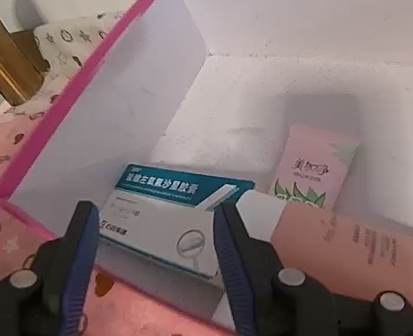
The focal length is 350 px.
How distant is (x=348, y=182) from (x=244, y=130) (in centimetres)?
9.6

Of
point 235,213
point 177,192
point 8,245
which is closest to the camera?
point 235,213

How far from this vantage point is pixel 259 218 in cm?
17.1

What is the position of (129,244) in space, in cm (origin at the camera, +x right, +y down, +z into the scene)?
(-5.1, 5.3, 23.4)

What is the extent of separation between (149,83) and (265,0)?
0.392 feet

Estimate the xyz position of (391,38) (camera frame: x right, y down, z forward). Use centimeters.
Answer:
(15.2, -9.7, 23.9)

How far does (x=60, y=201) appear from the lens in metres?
0.229

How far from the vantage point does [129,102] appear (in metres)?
0.266

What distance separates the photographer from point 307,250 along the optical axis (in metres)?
0.154

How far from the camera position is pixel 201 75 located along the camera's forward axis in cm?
33.5

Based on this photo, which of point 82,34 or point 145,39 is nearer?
point 145,39

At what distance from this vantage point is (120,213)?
9.99 inches

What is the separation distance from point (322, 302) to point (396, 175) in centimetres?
17.4

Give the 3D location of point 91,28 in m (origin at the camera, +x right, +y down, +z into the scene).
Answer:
(-0.144, -0.176, 0.404)

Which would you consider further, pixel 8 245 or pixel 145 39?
pixel 8 245

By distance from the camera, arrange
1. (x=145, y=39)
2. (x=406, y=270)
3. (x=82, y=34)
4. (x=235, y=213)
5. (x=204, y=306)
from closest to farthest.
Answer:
(x=235, y=213) → (x=406, y=270) → (x=204, y=306) → (x=145, y=39) → (x=82, y=34)

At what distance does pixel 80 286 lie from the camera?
3.40 inches

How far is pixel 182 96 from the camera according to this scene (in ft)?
1.054

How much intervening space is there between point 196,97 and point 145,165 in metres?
0.081

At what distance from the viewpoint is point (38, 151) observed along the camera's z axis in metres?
0.204

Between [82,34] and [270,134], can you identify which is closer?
[270,134]

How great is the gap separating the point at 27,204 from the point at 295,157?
182 millimetres
